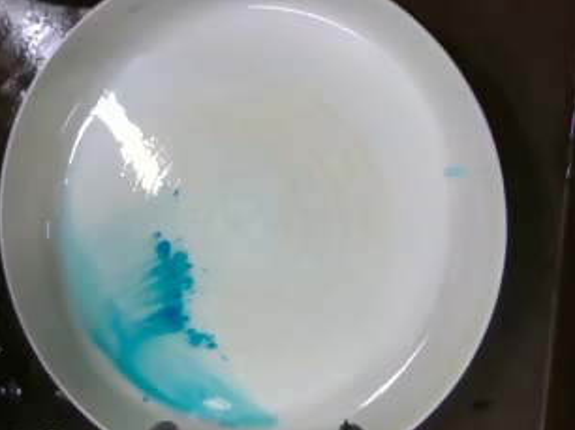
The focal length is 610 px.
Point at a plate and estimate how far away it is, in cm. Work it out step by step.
Location: (252, 192)
Edge pixels: (17, 117), (489, 317)
Apparent span = sqrt((489 - 17)**2 + (317 - 117)**2) = 513 px
Real span ~ 19.1 cm
Distance = focal length * real span / apparent span = 610 * 19.1 / 513 = 22.7 cm
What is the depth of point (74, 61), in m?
0.236
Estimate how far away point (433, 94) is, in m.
0.207
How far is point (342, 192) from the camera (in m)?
0.219
